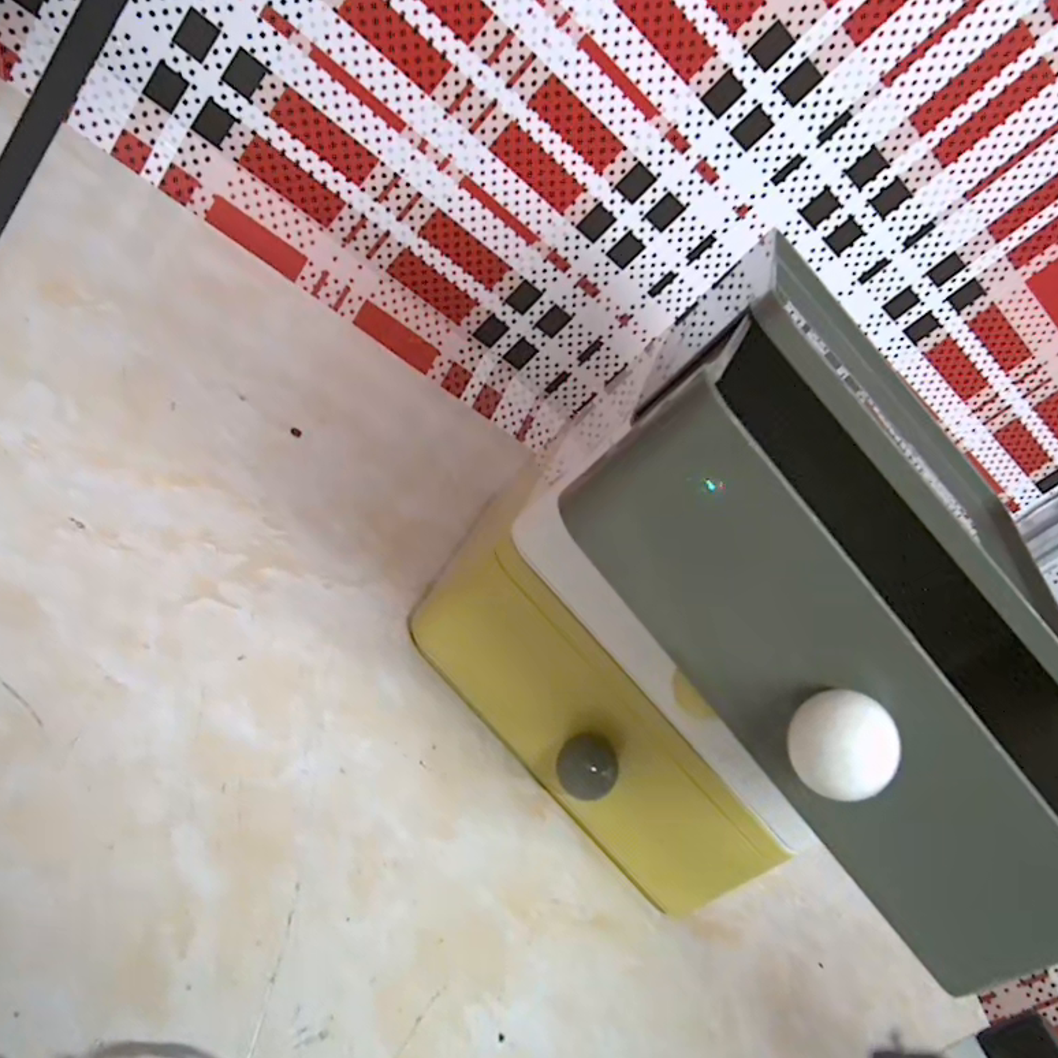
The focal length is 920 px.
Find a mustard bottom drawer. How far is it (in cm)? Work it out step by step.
Position in the image: (496, 630)
Endpoints: (452, 561), (718, 894)
Size in pixels = √((718 - 452)² + (894 - 561)²) = 426 px
Actual size ≈ 20.0 cm
Distance from the camera = focal length × actual size / size in pixels = 920 × 20.0 / 426 = 43.2 cm
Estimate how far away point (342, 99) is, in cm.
53.5
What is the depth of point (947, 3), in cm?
52.0
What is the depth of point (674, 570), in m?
0.268
